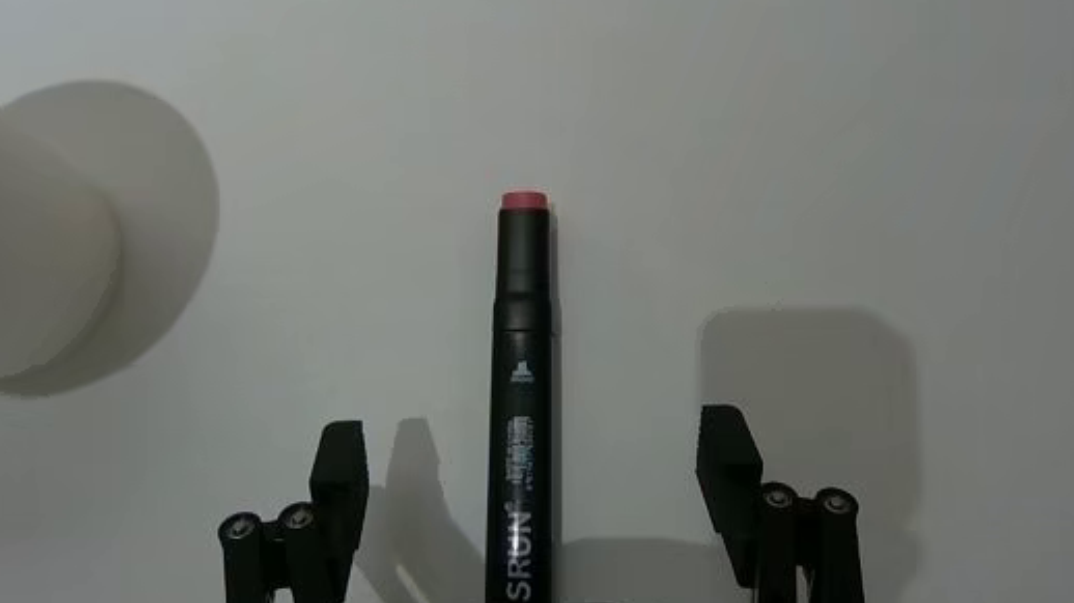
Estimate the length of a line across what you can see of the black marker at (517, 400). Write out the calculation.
True size ≈ 1.4 cm
Endpoints: (491, 400), (551, 401)
Size in pixels = sqrt((551 - 491)^2 + (401 - 400)^2) = 60 px
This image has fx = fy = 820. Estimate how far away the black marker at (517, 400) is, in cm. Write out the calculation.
Distance = focal length * true size / size in pixels = 820 * 1.4 / 60 = 19.1 cm
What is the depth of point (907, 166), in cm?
22.1
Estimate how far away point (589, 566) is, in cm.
19.7
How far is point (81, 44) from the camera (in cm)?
25.6
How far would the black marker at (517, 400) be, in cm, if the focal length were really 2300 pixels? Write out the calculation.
Distance = focal length * true size / size in pixels = 2300 * 1.4 / 60 = 53.7 cm
